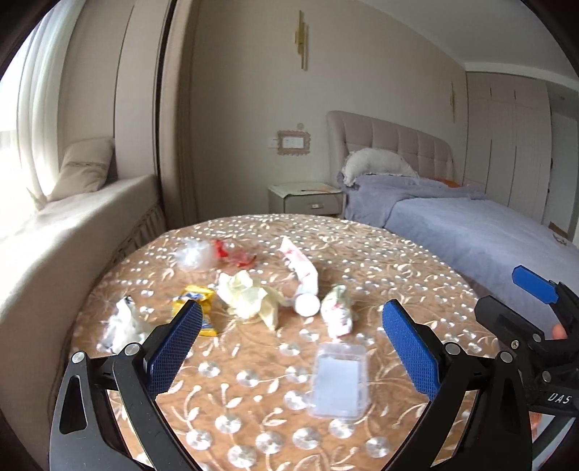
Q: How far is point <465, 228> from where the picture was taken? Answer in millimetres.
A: 802 mm
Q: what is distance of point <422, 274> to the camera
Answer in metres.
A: 0.403 m
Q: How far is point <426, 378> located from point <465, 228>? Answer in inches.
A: 42.2 in
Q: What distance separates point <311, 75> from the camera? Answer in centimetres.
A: 142.6 cm
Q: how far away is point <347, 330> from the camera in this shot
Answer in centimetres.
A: 26.0 cm
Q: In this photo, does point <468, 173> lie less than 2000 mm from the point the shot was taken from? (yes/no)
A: no
